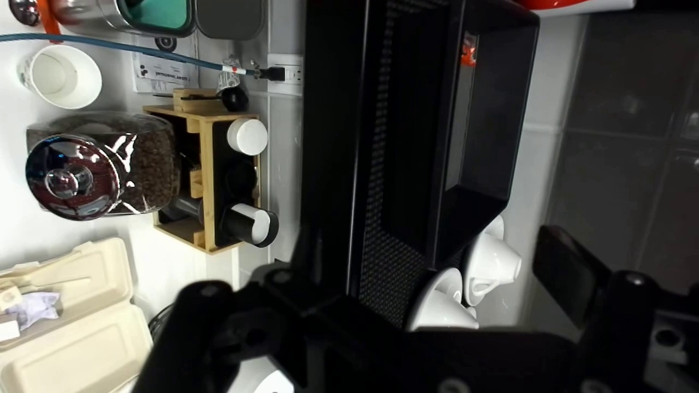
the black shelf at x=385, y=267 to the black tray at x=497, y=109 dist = 7 inches
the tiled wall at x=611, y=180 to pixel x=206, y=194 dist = 25 inches
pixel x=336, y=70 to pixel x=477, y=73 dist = 7 inches
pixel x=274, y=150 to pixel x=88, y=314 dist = 19 inches
